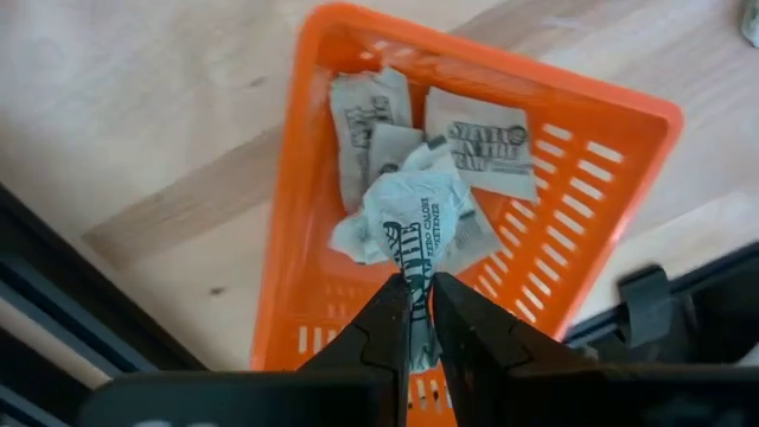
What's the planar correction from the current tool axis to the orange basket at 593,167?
right by 2.5 in; up by 1.0 in
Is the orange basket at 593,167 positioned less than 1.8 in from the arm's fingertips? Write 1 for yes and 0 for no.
0
